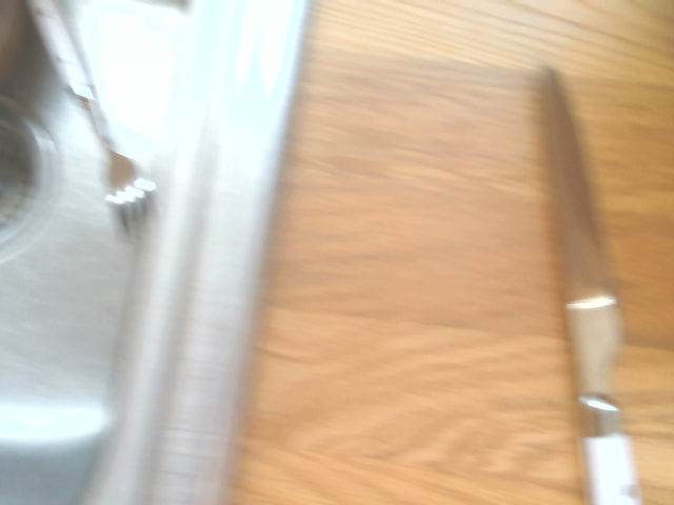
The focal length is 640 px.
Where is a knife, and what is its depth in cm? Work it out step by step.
Location: (593, 315)
Opposite edges: (566, 289), (612, 284)
Apparent span = sqrt((612 - 566)^2 + (289 - 284)^2) = 46 px
Real span: about 1.6 cm
Distance from the camera = focal length * real span / apparent span = 640 * 1.6 / 46 = 22.3 cm
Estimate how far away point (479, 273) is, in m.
0.228
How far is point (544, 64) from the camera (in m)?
0.235
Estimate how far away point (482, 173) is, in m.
0.230
